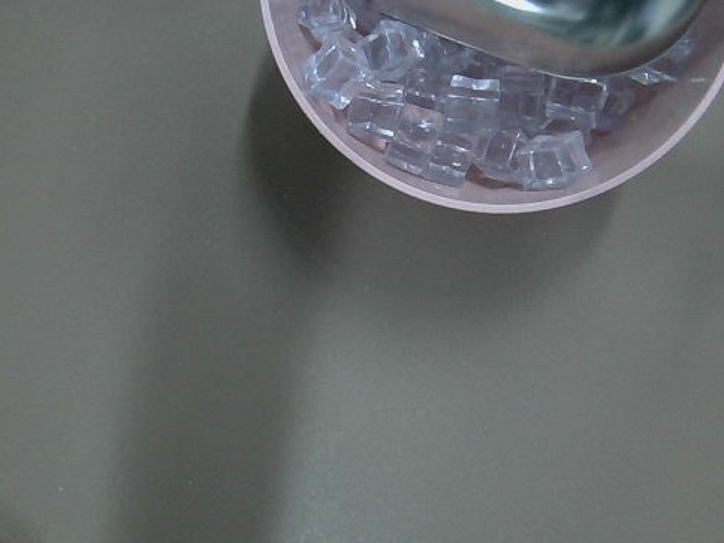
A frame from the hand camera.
The spot at pixel 172,178 and the spot at pixel 537,21: which is further from the camera? spot at pixel 172,178
What is the direct line distance between the spot at pixel 516,17 and the spot at pixel 474,252, in centimetres? 13.2
If I'm looking through this camera, how far away is the spot at pixel 516,17, in centimetres? 28.2
Depth of the spot at pixel 474,252 from the viewer, in centimetres? 37.6
distance camera the spot at pixel 654,340
(in centimetres) 37.7
What's the camera's distance to the spot at pixel 171,17, in centimetres? 37.4
What's the depth to the spot at pixel 141,220, in centimetres? 37.5
Please give distance of the spot at pixel 141,220 from the spot at pixel 654,340. (in centimetres) 28.6
